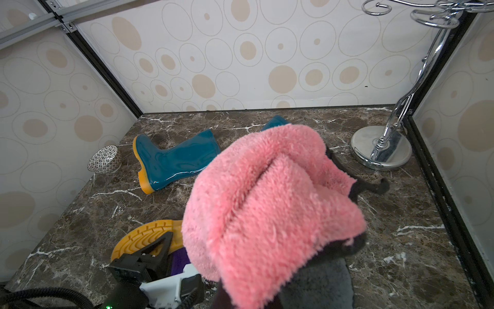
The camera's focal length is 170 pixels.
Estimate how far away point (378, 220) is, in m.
0.398
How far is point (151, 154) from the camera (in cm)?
60.6
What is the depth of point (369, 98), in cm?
62.6
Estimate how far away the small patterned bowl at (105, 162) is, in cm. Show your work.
Actual size ≈ 13.0 cm
Edges: (89, 160), (121, 158)
Size in pixels = sqrt((121 - 89)^2 + (160 - 158)^2) = 32 px
Distance from the camera = focal length * actual size / size in pixels = 170 * 13.0 / 32 = 69.1 cm
